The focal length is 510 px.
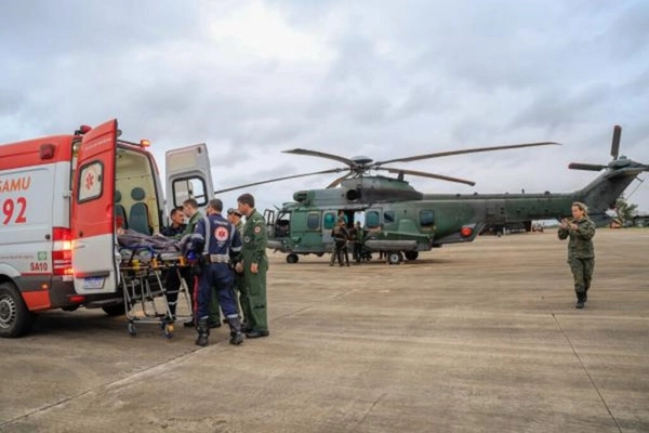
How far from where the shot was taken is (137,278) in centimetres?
609

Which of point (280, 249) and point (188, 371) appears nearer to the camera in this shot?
point (188, 371)

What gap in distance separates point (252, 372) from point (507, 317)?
391 cm

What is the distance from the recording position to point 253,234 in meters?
6.00

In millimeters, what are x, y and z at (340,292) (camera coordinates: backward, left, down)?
(-9898, -307, 1495)

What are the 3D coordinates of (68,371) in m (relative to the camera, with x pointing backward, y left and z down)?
(-4.62, 2.34, 1.42)

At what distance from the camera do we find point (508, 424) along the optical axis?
10.5 feet

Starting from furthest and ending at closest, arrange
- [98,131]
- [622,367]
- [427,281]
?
1. [427,281]
2. [98,131]
3. [622,367]

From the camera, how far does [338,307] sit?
26.2 ft

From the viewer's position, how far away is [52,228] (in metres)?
5.89

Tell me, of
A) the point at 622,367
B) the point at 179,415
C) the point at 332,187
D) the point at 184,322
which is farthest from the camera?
the point at 332,187

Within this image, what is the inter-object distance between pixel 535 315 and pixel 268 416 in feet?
15.7

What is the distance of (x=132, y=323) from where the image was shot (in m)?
6.04

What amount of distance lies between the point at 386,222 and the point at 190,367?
510 inches

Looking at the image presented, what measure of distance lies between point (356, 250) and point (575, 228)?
35.0 ft

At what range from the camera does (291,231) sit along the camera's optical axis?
18.6m

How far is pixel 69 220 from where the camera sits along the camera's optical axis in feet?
19.3

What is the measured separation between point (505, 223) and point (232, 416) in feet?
51.5

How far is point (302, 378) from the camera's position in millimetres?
4277

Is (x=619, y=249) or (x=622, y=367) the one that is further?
(x=619, y=249)

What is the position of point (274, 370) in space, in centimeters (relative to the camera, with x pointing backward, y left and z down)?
(-454, 45, 138)

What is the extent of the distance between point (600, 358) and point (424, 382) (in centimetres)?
184

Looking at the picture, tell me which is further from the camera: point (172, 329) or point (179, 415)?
point (172, 329)
